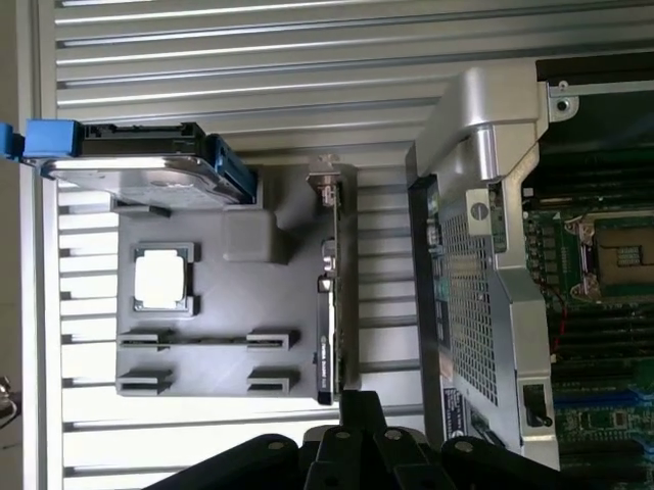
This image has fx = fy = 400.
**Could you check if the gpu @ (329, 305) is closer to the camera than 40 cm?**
Yes.

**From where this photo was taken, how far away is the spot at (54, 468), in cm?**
Depth: 36.6 cm.

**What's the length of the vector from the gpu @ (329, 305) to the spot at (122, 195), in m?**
It's about 0.170 m.

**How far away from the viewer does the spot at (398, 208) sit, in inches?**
14.4 in, roughly.

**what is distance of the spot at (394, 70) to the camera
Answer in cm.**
The depth is 37.4 cm.

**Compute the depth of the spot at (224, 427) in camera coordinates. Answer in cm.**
Its depth is about 36.2 cm.

